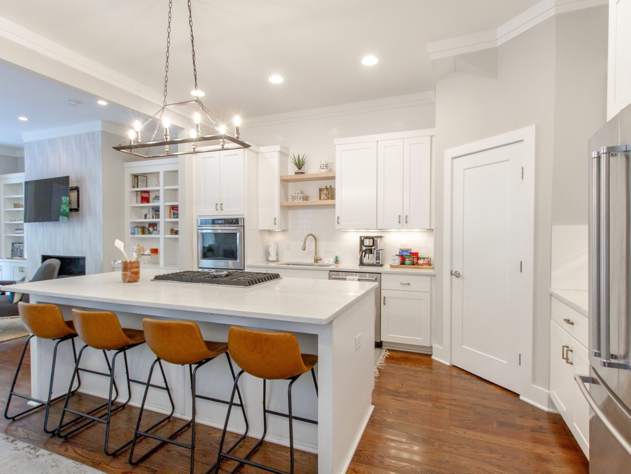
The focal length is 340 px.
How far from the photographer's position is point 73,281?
275 cm

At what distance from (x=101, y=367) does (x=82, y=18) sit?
2738 mm

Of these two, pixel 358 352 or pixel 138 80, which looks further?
pixel 138 80

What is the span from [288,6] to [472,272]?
267 cm

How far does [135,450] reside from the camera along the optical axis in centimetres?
208

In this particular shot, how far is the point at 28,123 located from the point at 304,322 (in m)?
6.23

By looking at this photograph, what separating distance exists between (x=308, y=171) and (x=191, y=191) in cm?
163

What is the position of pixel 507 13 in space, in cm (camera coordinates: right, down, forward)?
(148, -172, 265)

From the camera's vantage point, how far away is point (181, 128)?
15.3 ft

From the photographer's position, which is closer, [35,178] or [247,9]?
[247,9]

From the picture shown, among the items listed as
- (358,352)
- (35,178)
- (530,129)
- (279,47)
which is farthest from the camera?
(35,178)

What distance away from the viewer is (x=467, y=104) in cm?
319

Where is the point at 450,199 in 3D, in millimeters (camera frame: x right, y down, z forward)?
(1314, -366, 3338)

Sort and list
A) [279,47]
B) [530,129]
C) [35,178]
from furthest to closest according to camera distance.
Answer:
[35,178], [279,47], [530,129]

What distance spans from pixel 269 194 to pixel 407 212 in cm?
185

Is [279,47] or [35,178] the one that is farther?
[35,178]

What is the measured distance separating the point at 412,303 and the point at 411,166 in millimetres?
1515

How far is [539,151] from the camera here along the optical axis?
2568 mm

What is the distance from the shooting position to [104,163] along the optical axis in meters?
5.47

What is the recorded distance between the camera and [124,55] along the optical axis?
3.27 meters

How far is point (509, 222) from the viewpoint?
9.14 feet

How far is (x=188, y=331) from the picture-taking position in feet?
5.87

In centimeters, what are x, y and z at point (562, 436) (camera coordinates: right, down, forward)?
(159, 128, 220)
